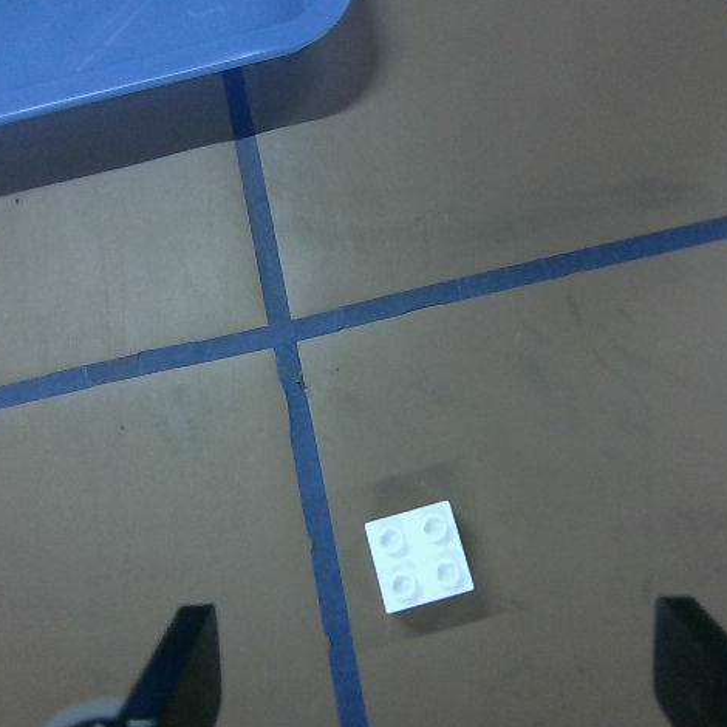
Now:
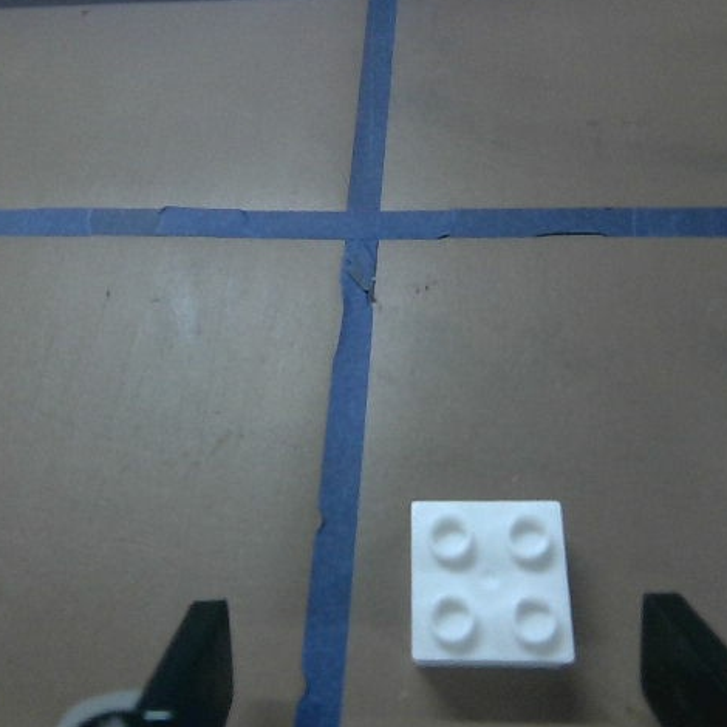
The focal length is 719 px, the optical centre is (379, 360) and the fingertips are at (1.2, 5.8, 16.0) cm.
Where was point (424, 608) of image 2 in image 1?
[387, 584]
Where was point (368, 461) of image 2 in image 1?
[330, 497]
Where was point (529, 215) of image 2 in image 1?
[391, 300]
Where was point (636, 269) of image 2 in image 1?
[467, 324]
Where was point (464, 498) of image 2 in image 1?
[394, 512]
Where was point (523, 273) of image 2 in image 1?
[397, 343]
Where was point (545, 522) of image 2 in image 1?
[442, 516]
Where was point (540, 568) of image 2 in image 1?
[445, 542]
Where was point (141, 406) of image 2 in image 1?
[173, 499]
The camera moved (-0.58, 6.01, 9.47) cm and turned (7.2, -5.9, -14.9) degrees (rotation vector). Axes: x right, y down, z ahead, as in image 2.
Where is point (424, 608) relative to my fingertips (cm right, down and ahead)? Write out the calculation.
Same point in image 1: (387, 584)
Lens distortion: small
Corrected for the turn = (387, 584) rotated by (-7.2, 5.9, 14.9) degrees = (390, 691)
Shift in y = 691 - 608 = 83 px
Pixels from centre = 691 - 360 = 331 px
Depth = (focal length * move down - pixels from centre * move ahead) / shift = (719 * 6.01 - 331 * 9.47) / 83 = (4321.19 - 3134.57) / 83 = 1186.62 / 83 = 14.3 cm
Right of the camera = (x - centre x) * depth / focal length = (424 - 379) * 14.3 / 719 = 0.9 cm
Down from the camera = (y - centre y) * depth / focal length = (608 - 360) * 14.3 / 719 = 4.9 cm
From the fingertips = (right, down, depth) - fingertips = (0.9, 4.9, 14.3) - (1.2, 5.8, 16.0) = (-0.3, -0.9, -1.7) cm
Would the fingertips close on that exact spot? maybe
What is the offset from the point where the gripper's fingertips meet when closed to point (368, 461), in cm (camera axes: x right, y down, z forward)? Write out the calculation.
Same point in image 1: (330, 497)
Lens distortion: small
Corrected for the turn = (330, 497) rotated by (-7.2, 5.9, 14.9) degrees = (357, 583)
Shift in y = 583 - 461 = 122 px
Pixels from centre = 583 - 360 = 223 px
Depth = (focal length * move down - pixels from centre * move ahead) / shift = (719 * 6.01 - 223 * 9.47) / 122 = (4321.19 - 2111.81) / 122 = 2209.38 / 122 = 18.1 cm
Right of the camera = (x - centre x) * depth / focal length = (368 - 379) * 18.1 / 719 = -0.3 cm
Down from the camera = (y - centre y) * depth / focal length = (461 - 360) * 18.1 / 719 = 2.5 cm
From the fingertips = (right, down, depth) - fingertips = (-0.3, 2.5, 18.1) - (1.2, 5.8, 16.0) = (-1.5, -3.3, 2.1) cm
Would the fingertips close on that exact spot? no
